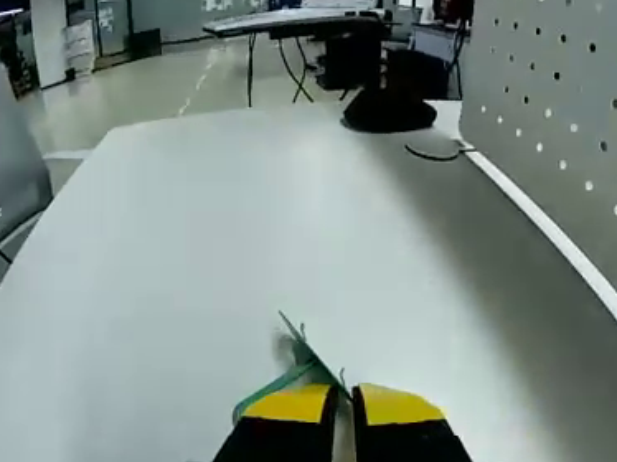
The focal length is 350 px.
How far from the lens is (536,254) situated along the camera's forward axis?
18.1cm

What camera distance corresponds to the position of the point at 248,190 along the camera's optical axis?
25.1cm

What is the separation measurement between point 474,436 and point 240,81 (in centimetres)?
412.6

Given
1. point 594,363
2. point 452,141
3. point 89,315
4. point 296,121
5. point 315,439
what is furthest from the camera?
point 296,121

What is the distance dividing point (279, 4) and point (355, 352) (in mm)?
4551

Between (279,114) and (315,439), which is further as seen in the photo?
(279,114)

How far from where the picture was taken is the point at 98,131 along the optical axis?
109.82 inches

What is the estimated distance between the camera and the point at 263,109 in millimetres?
408

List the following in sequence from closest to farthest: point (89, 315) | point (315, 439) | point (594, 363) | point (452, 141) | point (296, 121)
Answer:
point (315, 439), point (594, 363), point (89, 315), point (452, 141), point (296, 121)

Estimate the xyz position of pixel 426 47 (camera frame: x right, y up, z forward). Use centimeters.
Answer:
(87.7, 140.7, 228.6)

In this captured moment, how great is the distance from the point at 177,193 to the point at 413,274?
17.9 centimetres

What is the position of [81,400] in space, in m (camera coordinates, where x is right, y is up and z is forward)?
(-0.102, -0.074, 0.117)

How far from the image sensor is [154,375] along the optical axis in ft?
0.431

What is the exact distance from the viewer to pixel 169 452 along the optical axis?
0.104 m

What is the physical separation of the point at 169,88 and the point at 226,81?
0.731 meters

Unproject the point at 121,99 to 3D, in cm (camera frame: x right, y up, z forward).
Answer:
(-234.5, 157.8, 364.3)

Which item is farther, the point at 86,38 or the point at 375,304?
the point at 86,38

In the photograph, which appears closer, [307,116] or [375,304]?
[375,304]

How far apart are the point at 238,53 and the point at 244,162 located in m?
5.271

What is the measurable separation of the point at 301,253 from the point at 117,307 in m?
0.106

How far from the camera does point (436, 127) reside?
348 millimetres

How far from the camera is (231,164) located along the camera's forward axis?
287 millimetres

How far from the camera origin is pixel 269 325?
154 mm
